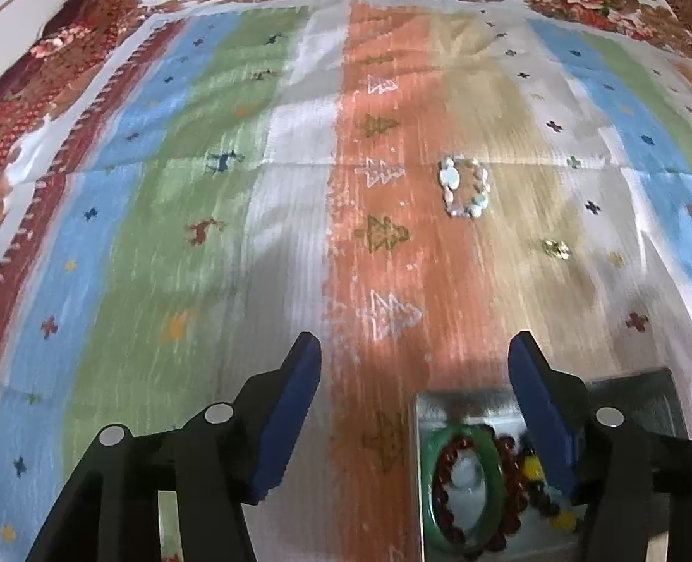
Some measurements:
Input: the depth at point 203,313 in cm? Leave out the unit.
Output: 25.3
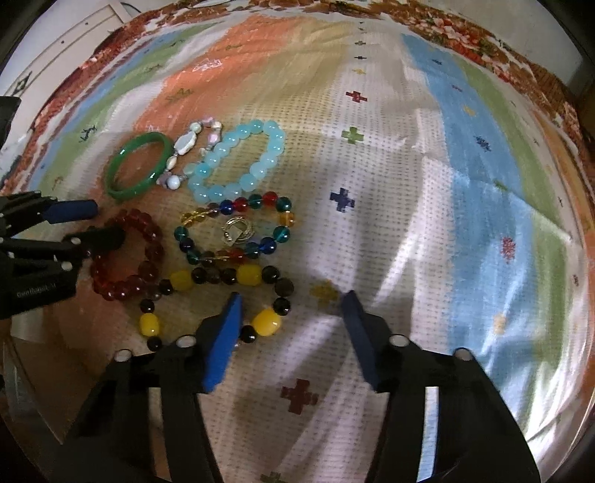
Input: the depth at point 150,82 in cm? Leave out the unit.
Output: 21.3
